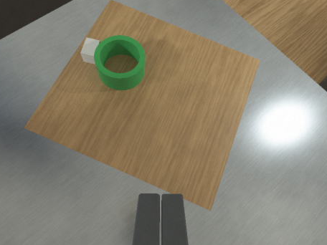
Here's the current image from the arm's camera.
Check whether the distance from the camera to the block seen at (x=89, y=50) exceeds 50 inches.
no
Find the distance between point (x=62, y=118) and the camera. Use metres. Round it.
0.46
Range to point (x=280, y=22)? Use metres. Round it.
1.59
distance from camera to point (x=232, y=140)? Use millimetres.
477
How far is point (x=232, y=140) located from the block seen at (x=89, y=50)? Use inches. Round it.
13
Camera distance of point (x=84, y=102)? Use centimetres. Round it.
47
